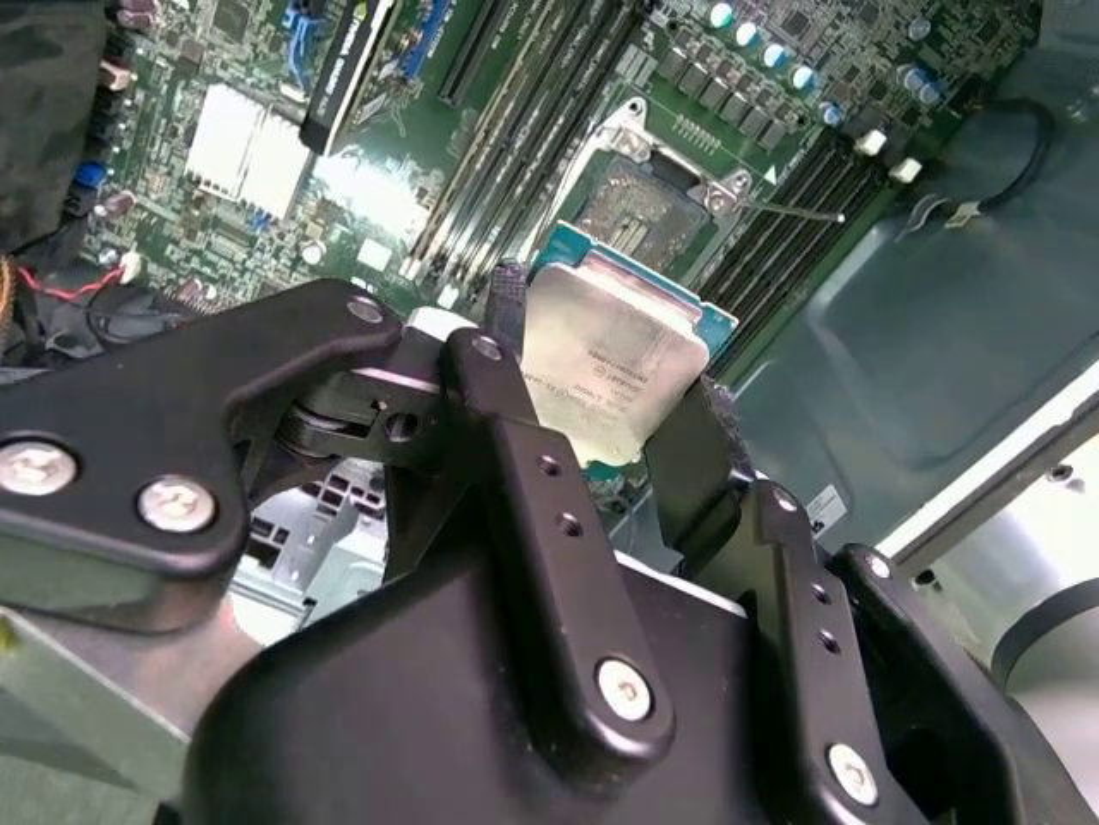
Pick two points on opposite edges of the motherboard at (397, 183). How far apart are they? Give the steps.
True span ≈ 35.5 cm
Edges: (103, 183), (912, 183)
Span in pixels = 912 - 103 = 809 px
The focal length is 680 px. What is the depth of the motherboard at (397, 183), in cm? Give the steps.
Distance from the camera = focal length * true span / span in pixels = 680 * 35.5 / 809 = 29.8 cm
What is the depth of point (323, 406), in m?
0.099
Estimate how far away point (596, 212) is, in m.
0.301
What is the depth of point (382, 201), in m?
0.303
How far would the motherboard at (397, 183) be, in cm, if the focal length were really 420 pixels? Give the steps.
Distance from the camera = focal length * true span / span in pixels = 420 * 35.5 / 809 = 18.4 cm
